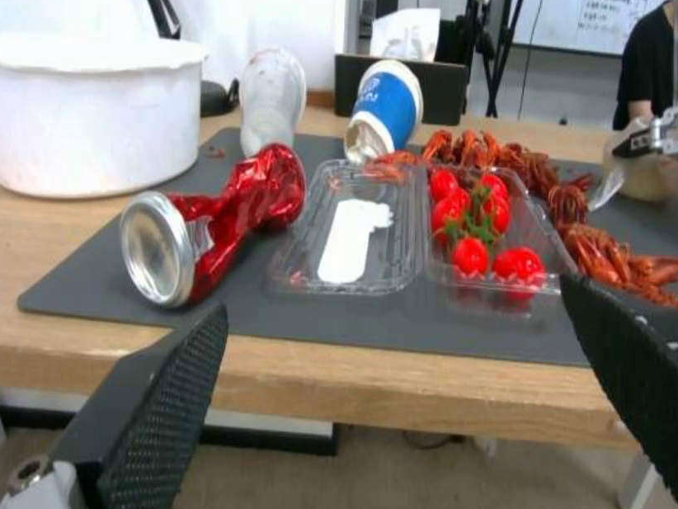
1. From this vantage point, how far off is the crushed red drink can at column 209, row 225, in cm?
27.8 centimetres
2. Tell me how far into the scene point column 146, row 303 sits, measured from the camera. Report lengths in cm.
27.7 centimetres
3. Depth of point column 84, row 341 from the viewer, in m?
0.251 metres
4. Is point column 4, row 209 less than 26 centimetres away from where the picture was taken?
nope
